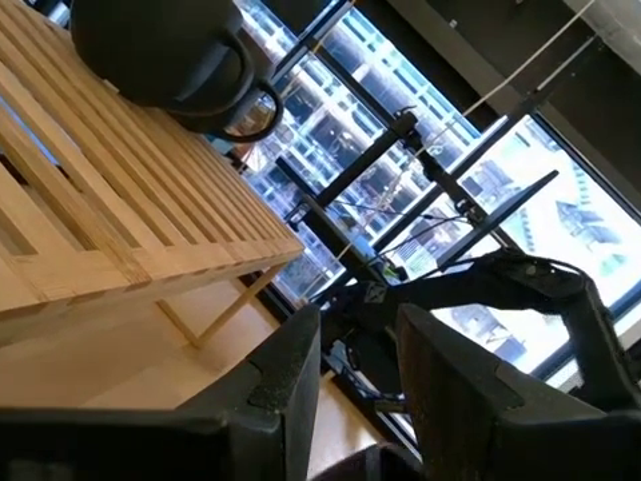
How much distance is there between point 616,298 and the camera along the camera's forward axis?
315.2 cm

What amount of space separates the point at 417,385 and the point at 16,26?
303 millimetres

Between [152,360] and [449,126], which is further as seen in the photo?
[449,126]

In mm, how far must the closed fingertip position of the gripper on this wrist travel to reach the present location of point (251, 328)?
566

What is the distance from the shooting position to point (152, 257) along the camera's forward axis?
0.174 metres

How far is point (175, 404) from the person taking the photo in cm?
39.0

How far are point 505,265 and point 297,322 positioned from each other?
52.6 centimetres

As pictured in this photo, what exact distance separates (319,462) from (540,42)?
3.293 m

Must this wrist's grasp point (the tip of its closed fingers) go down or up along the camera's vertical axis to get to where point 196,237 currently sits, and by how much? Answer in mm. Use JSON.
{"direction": "up", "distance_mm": 22}

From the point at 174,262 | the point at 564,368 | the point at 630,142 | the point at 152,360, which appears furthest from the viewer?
the point at 564,368

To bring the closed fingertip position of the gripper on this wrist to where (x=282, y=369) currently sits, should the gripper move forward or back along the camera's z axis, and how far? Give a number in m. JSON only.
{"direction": "back", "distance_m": 0.039}

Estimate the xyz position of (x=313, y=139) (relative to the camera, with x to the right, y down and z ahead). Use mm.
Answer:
(-55, -737, 3176)

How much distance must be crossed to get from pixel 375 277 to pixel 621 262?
281.0 cm

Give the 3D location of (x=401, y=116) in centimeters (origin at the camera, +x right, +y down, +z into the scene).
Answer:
(24.8, -38.1, 133.9)

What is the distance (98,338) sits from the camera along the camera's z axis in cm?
37.5

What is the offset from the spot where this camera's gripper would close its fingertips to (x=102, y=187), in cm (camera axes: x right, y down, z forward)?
(-10.2, -4.3, 7.4)

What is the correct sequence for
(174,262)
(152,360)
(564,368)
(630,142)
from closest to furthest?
(174,262)
(152,360)
(630,142)
(564,368)

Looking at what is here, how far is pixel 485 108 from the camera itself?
3097mm

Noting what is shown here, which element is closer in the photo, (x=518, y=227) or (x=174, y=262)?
(x=174, y=262)

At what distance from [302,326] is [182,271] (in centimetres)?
11.2

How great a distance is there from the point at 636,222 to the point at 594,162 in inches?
22.03

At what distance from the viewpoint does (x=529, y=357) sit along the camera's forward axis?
3.288 meters

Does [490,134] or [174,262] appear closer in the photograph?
[174,262]

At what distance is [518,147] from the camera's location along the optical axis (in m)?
3.167

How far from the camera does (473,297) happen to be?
602 mm

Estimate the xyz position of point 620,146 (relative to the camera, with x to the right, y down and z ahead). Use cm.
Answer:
(204.9, -64.4, 295.6)

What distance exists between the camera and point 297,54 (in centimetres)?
312.8
